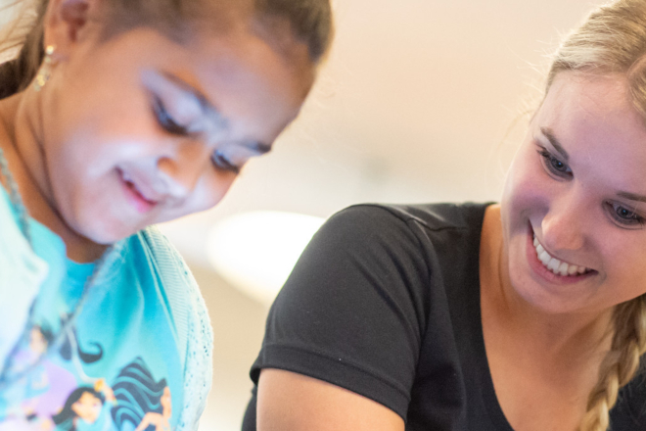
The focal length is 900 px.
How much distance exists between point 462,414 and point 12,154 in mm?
542

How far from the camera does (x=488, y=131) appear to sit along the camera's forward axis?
8.76 ft

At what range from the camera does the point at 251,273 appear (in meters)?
3.23

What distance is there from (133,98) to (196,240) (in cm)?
320

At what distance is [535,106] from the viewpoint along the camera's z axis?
3.80 ft

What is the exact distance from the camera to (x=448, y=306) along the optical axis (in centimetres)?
100

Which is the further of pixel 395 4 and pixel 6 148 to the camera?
pixel 395 4

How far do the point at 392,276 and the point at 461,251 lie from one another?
131 millimetres

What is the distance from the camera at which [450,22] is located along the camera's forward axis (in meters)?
2.23

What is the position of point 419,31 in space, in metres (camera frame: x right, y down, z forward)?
(0.24, -0.47, 2.30)

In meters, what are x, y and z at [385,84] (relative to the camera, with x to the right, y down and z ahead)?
(0.17, -0.37, 2.54)

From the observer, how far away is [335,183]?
3.19 m

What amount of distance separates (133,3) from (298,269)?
0.39m

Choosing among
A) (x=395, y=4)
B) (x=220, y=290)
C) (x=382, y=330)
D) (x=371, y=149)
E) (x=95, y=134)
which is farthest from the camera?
(x=220, y=290)

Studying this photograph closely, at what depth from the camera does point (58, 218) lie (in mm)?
691

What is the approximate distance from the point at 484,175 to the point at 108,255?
2.30m

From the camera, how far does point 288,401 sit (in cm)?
87

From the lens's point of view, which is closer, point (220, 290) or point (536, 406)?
point (536, 406)

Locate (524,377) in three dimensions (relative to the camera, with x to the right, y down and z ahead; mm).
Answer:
(228, 184, 1030)

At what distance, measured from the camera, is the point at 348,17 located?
2.27 meters

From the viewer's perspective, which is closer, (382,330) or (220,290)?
(382,330)

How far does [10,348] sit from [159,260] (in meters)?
0.24

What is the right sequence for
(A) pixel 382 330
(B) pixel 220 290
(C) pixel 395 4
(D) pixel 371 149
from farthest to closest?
(B) pixel 220 290, (D) pixel 371 149, (C) pixel 395 4, (A) pixel 382 330
